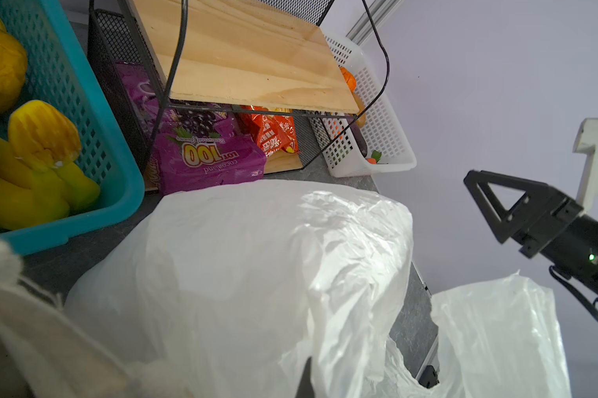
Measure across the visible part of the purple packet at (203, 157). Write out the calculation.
Real span ~ 12.8 cm
Edges: (158, 164), (260, 149)
Apparent span = sqrt((260 - 158)**2 + (164 - 149)**2) = 103 px
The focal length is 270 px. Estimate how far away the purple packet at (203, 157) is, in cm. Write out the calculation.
Depth = focal length * real span / apparent span = 270 * 12.8 / 103 = 33.6 cm
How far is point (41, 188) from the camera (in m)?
0.200
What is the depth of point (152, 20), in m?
0.227
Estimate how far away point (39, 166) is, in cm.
18.7
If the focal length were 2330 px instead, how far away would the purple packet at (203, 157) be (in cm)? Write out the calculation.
Depth = focal length * real span / apparent span = 2330 * 12.8 / 103 = 289.6 cm
